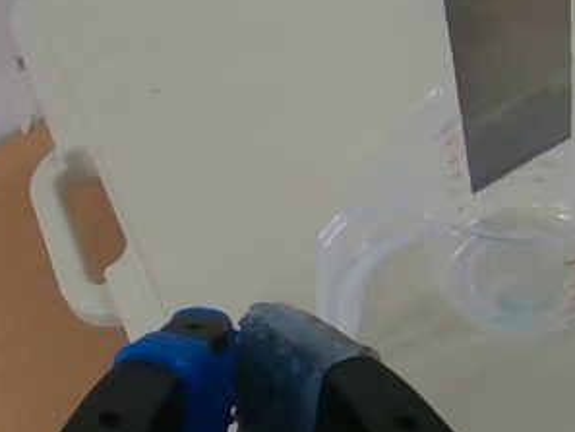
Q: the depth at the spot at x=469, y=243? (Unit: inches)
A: 11.1
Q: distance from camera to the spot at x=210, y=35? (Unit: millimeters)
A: 513
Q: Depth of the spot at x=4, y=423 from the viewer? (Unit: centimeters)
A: 58.8
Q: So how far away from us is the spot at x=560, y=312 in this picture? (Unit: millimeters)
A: 327
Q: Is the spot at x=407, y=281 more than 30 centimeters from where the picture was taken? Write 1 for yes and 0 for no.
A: 1
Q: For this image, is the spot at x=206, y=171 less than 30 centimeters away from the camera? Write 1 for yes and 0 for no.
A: 0
